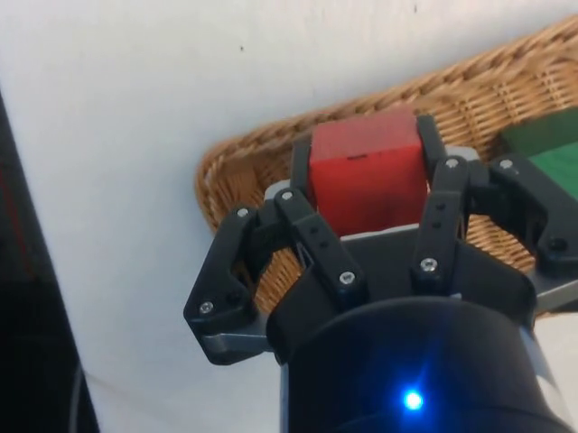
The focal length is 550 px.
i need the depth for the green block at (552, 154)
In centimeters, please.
31.6 cm
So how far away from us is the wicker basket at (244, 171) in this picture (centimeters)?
37.7 cm
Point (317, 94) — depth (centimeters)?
37.8 cm
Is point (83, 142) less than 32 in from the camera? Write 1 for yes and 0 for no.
1
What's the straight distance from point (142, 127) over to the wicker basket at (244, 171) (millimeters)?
87 mm
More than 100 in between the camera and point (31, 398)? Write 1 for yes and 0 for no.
0
